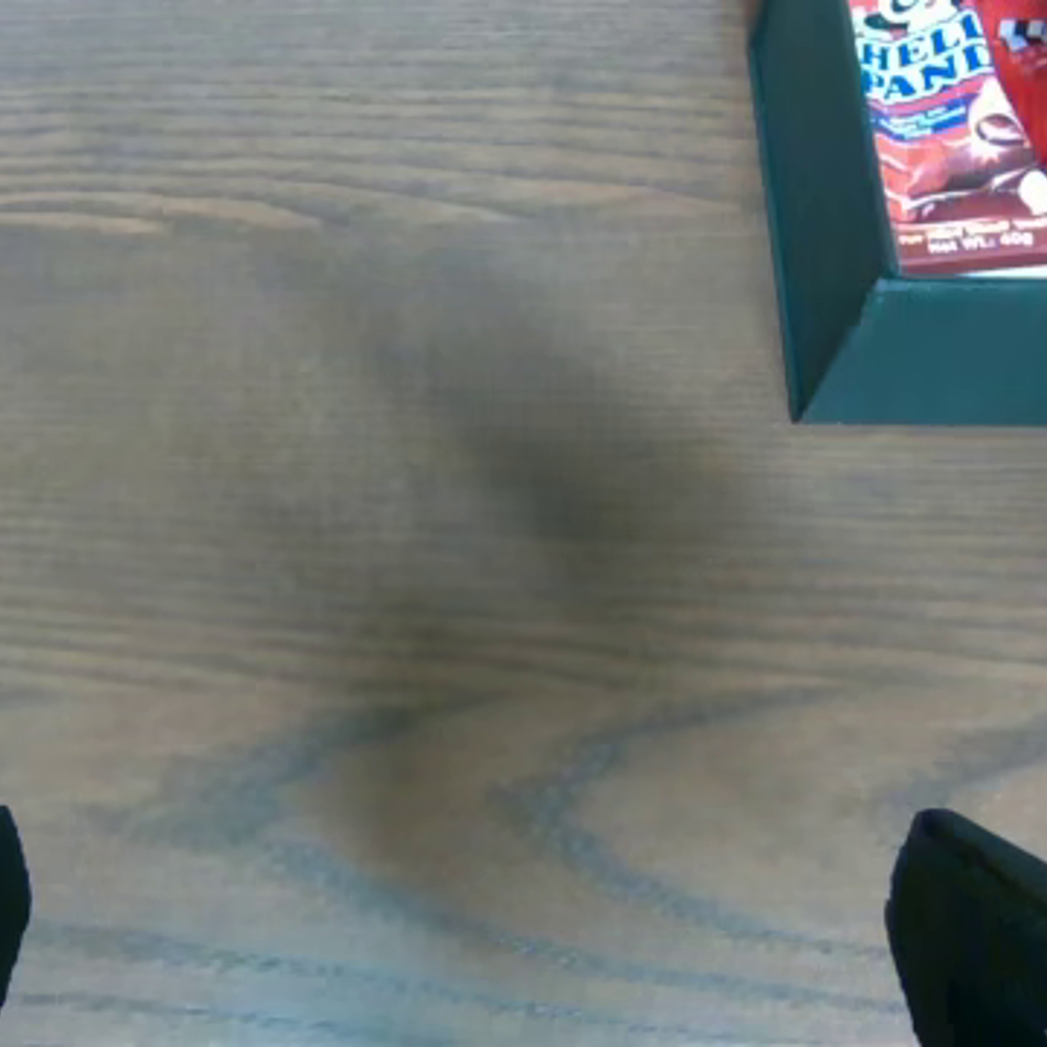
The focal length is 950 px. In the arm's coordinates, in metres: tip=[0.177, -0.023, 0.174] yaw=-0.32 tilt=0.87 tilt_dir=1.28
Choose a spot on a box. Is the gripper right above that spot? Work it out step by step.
Box: pixel (955, 350)
Spot straight below the gripper: (469, 910)
Error right in the image ≈ 0.142 m
Error up in the image ≈ 0.150 m
Image right, in the arm's axes = (cos(yaw), sin(yaw)) = (cos(-0.32), sin(-0.32)) = (0.949, -0.315)
Image up, in the arm's axes = (-sin(yaw), cos(yaw)) = (0.315, 0.949)
Move = error right * image right + error up * image up = 0.142 * (0.949, -0.315) + 0.150 * (0.315, 0.949) = (0.182, 0.098) m
Goal = tip + move = (0.177, -0.023) + (0.182, 0.098) = (0.359, 0.075) m
Length of the move = sqrt(0.182^2 + 0.098^2) = 0.207 m
Lined up (within 0.02 m)? 0.207 >= 0.02, so no
